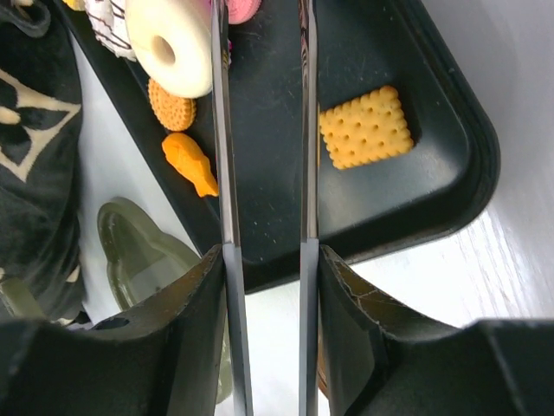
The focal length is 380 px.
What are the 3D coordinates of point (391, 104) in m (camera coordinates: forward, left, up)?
(0.172, -0.053, 0.048)

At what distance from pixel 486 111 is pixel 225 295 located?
0.13 metres

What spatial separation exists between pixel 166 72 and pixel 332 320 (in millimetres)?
200

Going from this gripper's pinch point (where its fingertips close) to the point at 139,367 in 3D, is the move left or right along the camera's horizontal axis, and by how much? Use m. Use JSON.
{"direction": "left", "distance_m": 0.016}

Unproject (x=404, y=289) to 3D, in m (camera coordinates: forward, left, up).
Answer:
(0.220, -0.075, -0.048)

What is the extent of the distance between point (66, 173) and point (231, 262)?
414mm

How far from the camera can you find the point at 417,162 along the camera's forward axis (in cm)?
18.4

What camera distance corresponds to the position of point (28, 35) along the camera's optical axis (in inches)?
13.36

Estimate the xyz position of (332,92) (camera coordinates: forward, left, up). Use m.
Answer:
(0.200, -0.030, 0.062)

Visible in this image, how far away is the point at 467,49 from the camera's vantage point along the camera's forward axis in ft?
0.50

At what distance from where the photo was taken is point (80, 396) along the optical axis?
0.136 ft

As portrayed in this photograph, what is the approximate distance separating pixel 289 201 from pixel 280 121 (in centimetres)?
5.4

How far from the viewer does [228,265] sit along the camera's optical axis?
0.407 feet

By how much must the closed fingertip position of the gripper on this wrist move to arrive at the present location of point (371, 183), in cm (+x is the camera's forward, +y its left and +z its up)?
(5.7, -5.5, 3.1)

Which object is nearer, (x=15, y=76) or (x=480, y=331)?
(x=480, y=331)

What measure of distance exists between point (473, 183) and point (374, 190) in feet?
0.19

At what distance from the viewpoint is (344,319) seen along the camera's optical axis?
82 millimetres

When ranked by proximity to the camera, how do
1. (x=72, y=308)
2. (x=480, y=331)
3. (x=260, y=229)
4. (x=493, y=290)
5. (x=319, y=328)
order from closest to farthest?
(x=480, y=331)
(x=319, y=328)
(x=493, y=290)
(x=260, y=229)
(x=72, y=308)

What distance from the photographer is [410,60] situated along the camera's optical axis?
167 mm

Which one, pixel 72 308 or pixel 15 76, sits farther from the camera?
pixel 72 308

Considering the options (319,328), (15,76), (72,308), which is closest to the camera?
(319,328)

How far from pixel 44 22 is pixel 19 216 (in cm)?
22.2

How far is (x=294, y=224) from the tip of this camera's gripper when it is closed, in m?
0.11

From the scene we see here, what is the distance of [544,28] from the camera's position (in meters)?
0.13

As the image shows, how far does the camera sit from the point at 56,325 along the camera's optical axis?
37mm

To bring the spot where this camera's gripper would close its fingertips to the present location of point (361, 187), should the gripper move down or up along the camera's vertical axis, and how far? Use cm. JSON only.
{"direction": "up", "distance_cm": 2.9}

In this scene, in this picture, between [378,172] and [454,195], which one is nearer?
[454,195]
